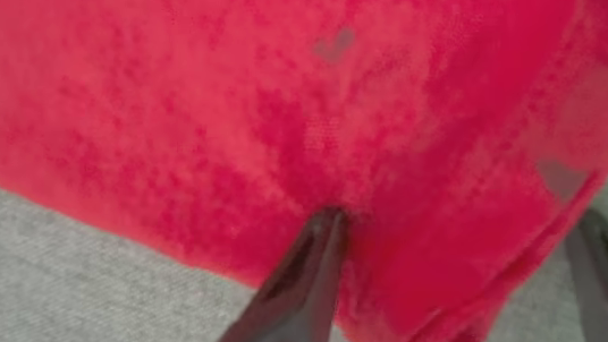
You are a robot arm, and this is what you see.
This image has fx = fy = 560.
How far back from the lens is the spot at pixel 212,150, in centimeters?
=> 10.3 cm
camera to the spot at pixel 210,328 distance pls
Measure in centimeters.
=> 11.9 cm
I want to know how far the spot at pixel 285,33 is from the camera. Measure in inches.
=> 3.6 in
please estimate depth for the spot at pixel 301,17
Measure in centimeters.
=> 9.0 cm
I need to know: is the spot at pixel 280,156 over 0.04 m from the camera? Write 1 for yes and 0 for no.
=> 1
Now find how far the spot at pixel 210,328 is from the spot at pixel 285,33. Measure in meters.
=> 0.062 m
